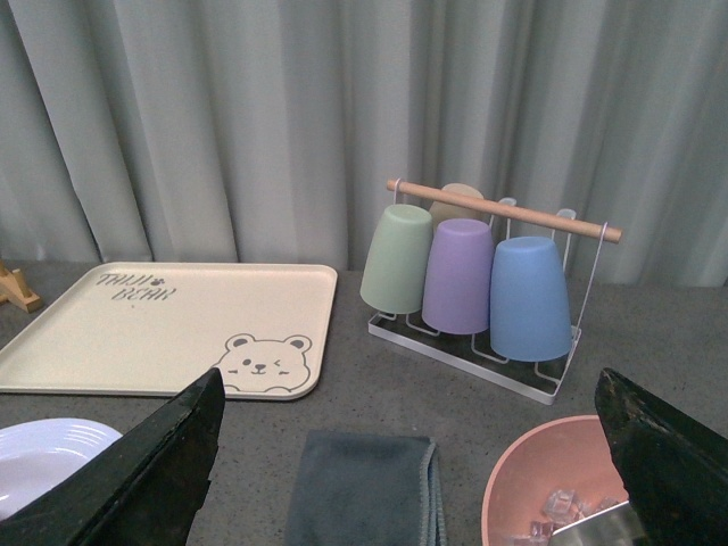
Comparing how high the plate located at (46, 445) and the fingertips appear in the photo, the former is lower.
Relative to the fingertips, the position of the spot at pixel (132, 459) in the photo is lower.
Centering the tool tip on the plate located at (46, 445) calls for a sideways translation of 28.4 cm left.
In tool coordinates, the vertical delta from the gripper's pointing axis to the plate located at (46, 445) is 25.0 cm down.
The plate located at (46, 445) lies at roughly 38.8 cm from the camera.
